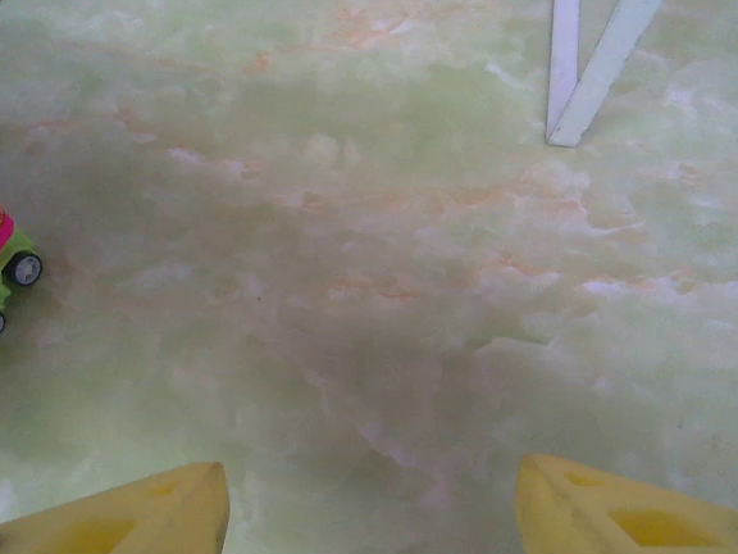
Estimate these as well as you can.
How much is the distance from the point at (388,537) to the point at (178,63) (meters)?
0.218 meters
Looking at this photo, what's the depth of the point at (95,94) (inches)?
8.9 inches
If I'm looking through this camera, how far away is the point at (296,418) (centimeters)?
17.1 centimeters
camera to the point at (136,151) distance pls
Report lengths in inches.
8.4 inches
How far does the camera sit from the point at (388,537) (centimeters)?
15.7 centimeters
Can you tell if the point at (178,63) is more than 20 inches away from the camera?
no
